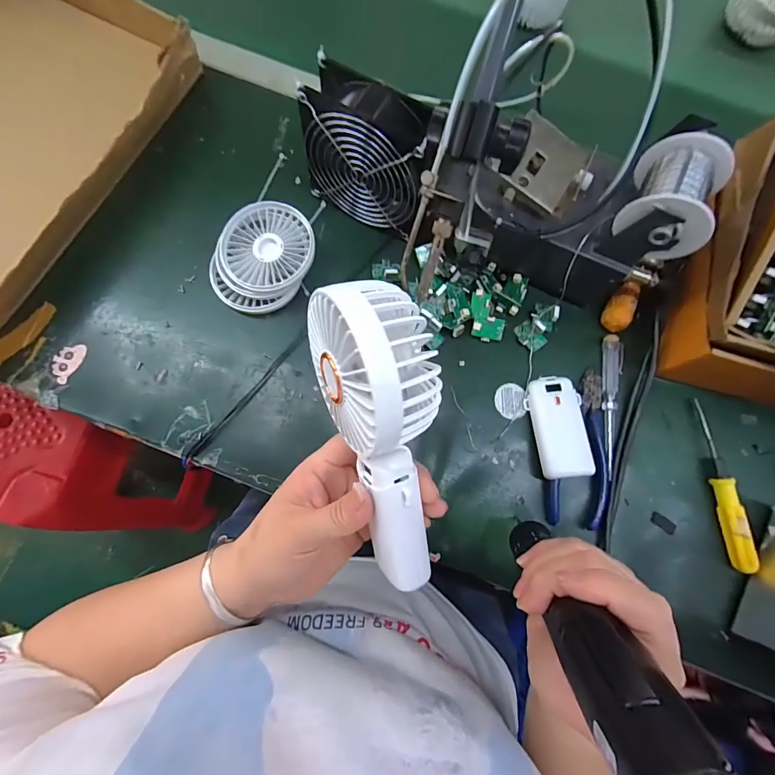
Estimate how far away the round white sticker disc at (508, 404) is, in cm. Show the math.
Opposite edges: (510, 382), (510, 420)
True size across the view ≈ 3.7 cm
Size in pixels = 420 - 382 = 38 px
Focal length ≈ 390 px
Distance from the camera = focal length * true size / size in pixels = 390 * 3.7 / 38 = 38.0 cm
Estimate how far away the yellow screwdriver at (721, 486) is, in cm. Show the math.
Opposite edges: (696, 398), (745, 574)
True size across the view ≈ 17.1 cm
Size in pixels = sqrt((745 - 696)^2 + (574 - 398)^2) = 183 px
Distance from the camera = focal length * true size / size in pixels = 390 * 17.1 / 183 = 36.4 cm
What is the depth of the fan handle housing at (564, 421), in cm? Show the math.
Opposite edges: (547, 376), (569, 478)
True size across the view ≈ 9.8 cm
Size in pixels = sqrt((569 - 547)^2 + (478 - 376)^2) = 104 px
Distance from the camera = focal length * true size / size in pixels = 390 * 9.8 / 104 = 36.8 cm
